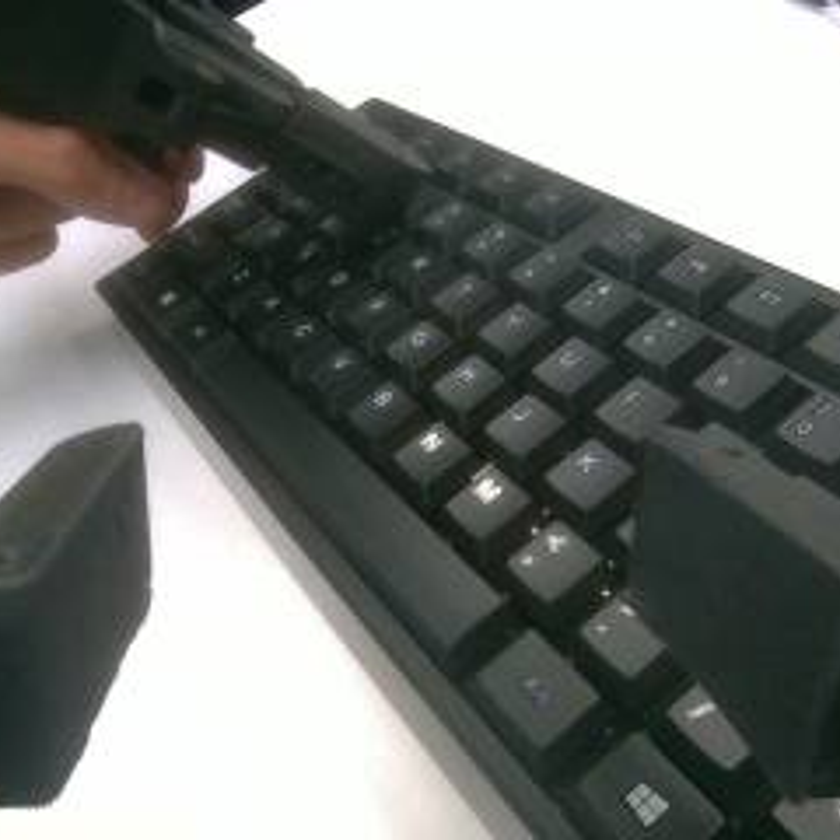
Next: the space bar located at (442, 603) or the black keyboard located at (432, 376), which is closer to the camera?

space bar

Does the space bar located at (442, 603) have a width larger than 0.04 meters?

No.

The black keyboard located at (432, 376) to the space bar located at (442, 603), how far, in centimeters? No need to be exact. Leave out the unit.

6

